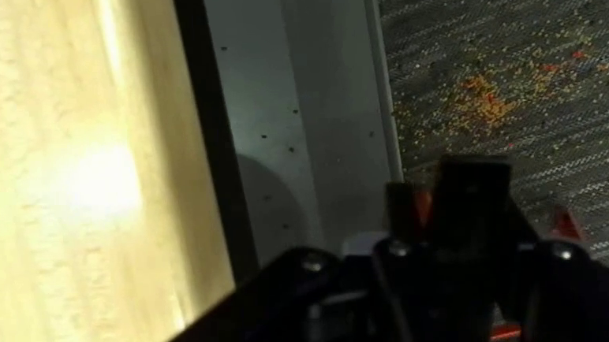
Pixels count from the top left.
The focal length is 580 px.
- nearest to cam (point x=230, y=20|point x=418, y=200): point x=418, y=200
- point x=247, y=10 distance to camera (metres): 1.3
- further back: point x=401, y=91 or point x=391, y=195: point x=401, y=91
- point x=435, y=105 camera distance (metres): 1.2
- lens-to-point x=362, y=58 distance (metres): 1.3
